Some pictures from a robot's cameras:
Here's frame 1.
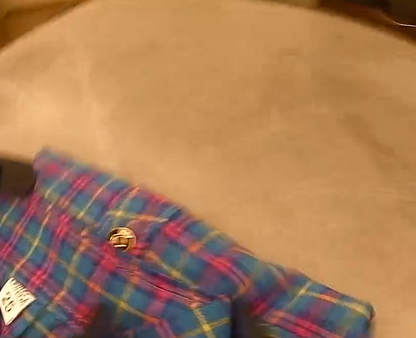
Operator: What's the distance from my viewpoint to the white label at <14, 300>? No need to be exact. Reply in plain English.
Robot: Estimated at 12 cm.
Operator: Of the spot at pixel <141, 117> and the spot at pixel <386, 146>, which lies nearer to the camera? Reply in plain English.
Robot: the spot at pixel <386, 146>
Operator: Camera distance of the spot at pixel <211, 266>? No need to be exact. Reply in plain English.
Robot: The camera is 13 cm from the spot at pixel <211, 266>.
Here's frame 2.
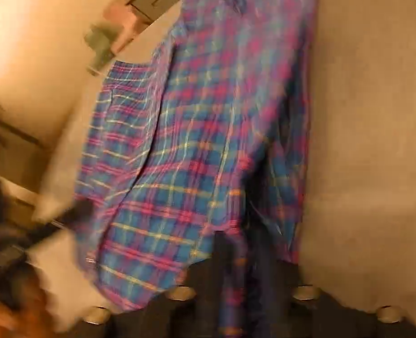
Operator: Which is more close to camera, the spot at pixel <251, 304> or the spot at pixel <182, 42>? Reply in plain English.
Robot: The spot at pixel <251, 304>, it seems.
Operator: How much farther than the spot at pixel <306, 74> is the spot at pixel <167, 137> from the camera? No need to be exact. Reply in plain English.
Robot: 6 cm, approximately.
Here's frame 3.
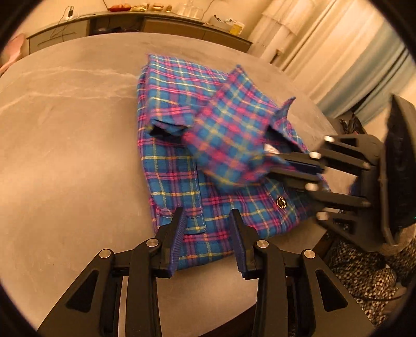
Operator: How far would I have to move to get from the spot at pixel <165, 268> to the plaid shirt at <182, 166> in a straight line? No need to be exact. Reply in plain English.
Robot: Approximately 9 cm.
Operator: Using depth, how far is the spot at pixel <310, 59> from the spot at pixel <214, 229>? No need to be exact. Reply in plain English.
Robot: 210 cm
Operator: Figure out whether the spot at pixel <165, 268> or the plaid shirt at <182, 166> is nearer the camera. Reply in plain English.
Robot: The spot at pixel <165, 268>.
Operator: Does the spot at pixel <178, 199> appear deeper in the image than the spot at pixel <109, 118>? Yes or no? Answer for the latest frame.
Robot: no
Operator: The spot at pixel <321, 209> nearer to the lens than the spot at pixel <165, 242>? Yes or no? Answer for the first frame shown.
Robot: no
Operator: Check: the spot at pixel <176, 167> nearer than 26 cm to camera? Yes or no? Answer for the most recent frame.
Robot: yes
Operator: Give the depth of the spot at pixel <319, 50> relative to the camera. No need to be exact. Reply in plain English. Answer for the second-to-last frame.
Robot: Depth: 14 cm.
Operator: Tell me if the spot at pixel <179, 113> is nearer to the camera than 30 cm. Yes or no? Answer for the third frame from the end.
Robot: yes
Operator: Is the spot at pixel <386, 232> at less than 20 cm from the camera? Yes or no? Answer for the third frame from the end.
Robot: yes
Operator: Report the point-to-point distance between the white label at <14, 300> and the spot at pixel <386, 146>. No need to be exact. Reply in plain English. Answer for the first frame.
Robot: Looks like 24 cm.
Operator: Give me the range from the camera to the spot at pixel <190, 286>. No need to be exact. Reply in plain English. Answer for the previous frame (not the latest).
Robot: Roughly 8 cm from the viewpoint.
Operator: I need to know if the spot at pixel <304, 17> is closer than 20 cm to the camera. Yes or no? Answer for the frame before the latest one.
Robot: yes
